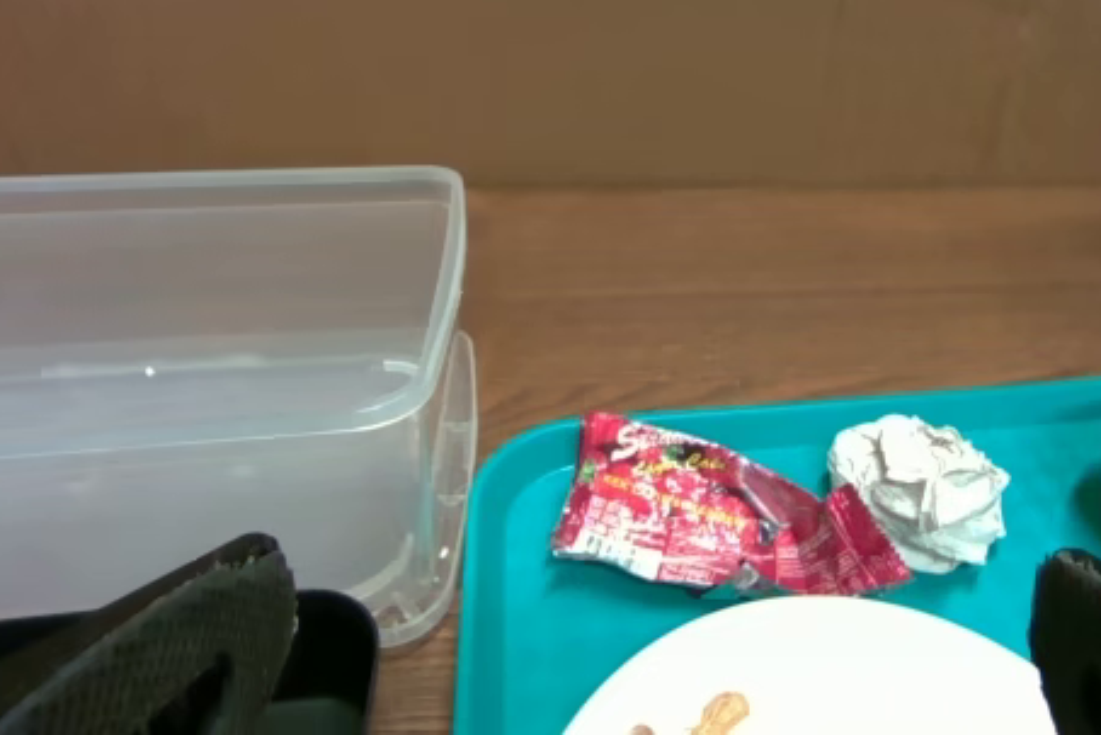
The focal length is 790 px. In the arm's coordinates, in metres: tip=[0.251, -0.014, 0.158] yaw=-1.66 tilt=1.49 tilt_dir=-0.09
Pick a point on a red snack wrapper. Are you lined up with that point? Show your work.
Red snack wrapper: pixel (687, 515)
Where the gripper would land if it went straight down: below the image
Offset right in the image ≈ 0.016 m
Offset up in the image ≈ 0.155 m
Image right, in the arm's axes = (cos(yaw), sin(yaw)) = (cos(-1.66), sin(-1.66)) = (-0.089, -0.996)
Image up, in the arm's axes = (-sin(yaw), cos(yaw)) = (0.996, -0.089)
Move = offset right × image right + offset up × image up = 0.016 × (-0.089, -0.996) + 0.155 × (0.996, -0.089) = (0.153, -0.030) m
New position = tip + move = (0.251, -0.014) + (0.153, -0.030) = (0.404, -0.044) m
Distance to move = √(0.153² + (-0.030)²) = 0.156 m
Lined up (within 0.02 m)? 0.156 ≥ 0.02, so no
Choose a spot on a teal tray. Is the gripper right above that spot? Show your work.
Teal tray: pixel (561, 617)
Where the gripper would land if it went straight down: below the image
Offset right in the image ≈ -0.029 m
Offset up in the image ≈ 0.121 m
Image right, in the arm's axes = (cos(yaw), sin(yaw)) = (cos(-1.66), sin(-1.66)) = (-0.089, -0.996)
Image up, in the arm's axes = (-sin(yaw), cos(yaw)) = (0.996, -0.089)
Move = offset right × image right + offset up × image up = -0.029 × (-0.089, -0.996) + 0.121 × (0.996, -0.089) = (0.123, 0.018) m
New position = tip + move = (0.251, -0.014) + (0.123, 0.018) = (0.374, 0.004) m
Distance to move = √(0.123² + 0.018²) = 0.124 m
Lined up (within 0.02 m)? 0.124 ≥ 0.02, so no
